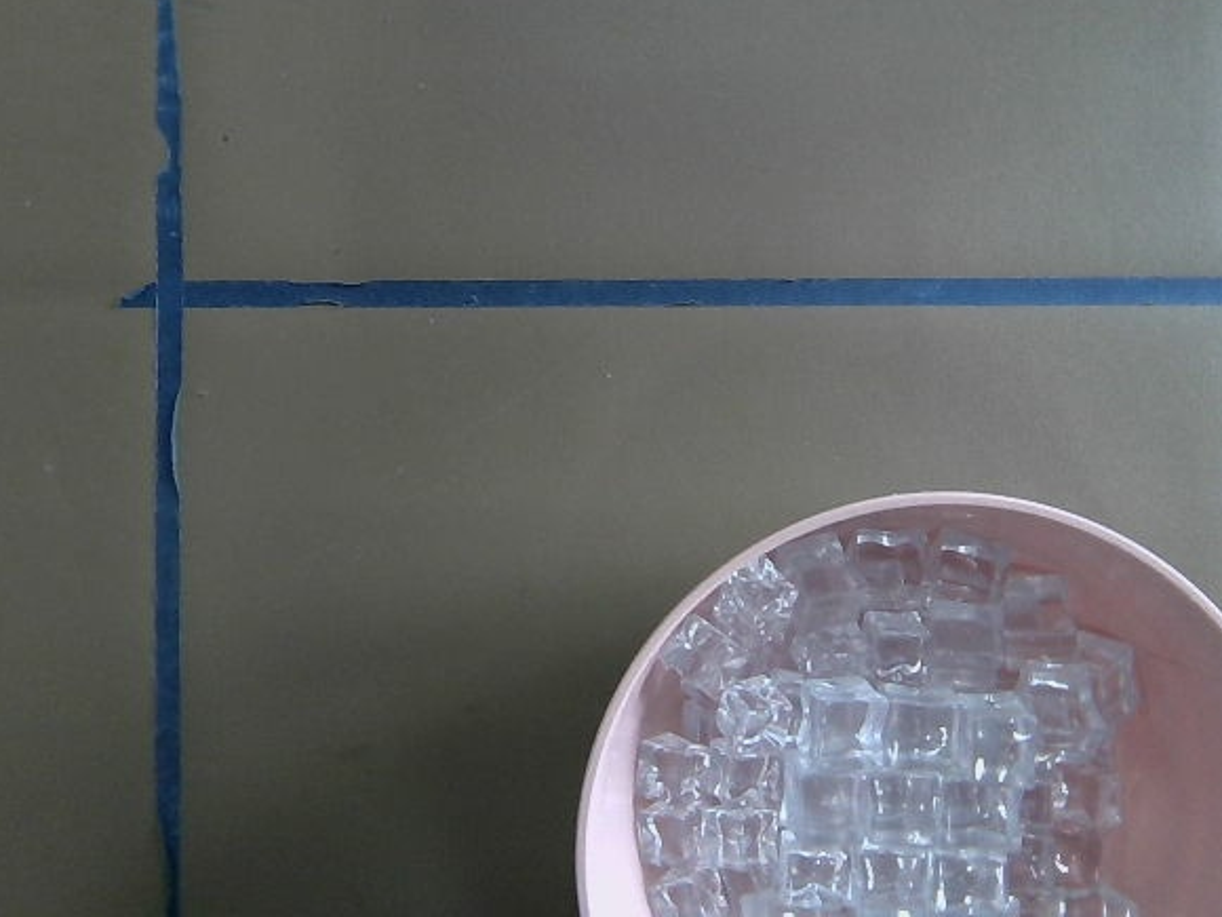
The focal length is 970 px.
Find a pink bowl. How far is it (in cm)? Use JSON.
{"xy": [1208, 842], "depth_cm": 29.6}
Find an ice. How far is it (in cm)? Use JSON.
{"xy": [898, 637], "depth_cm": 31.1}
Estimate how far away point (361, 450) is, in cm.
36.5
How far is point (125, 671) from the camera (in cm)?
36.8
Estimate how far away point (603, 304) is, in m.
0.362
